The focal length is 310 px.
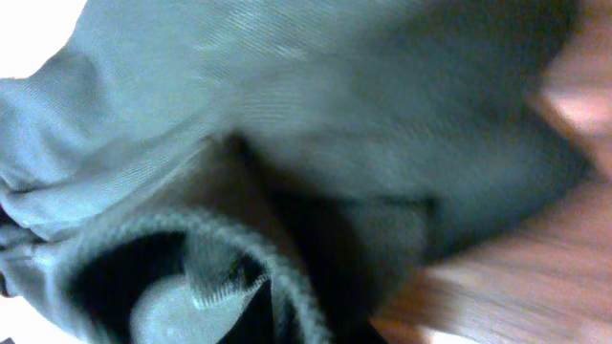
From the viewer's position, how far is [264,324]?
0.060m
